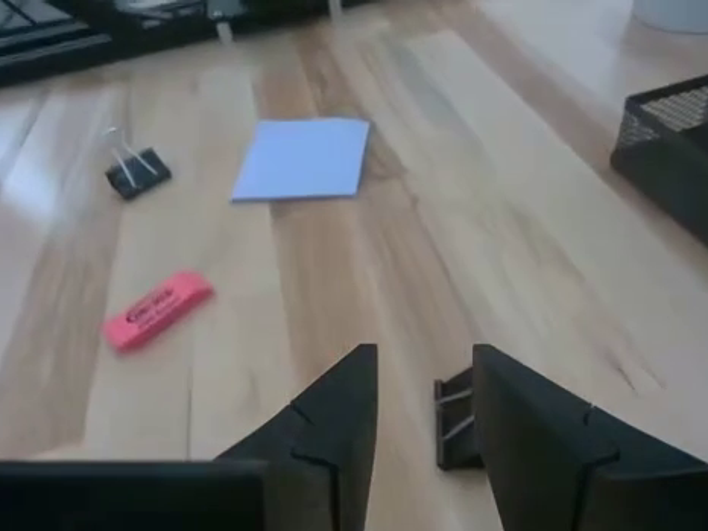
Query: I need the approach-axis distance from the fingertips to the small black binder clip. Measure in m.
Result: 0.212 metres along the approach axis.
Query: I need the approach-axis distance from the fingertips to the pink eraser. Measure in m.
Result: 0.103 metres along the approach axis.
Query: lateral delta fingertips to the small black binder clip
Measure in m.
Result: From here, 0.160 metres to the left.
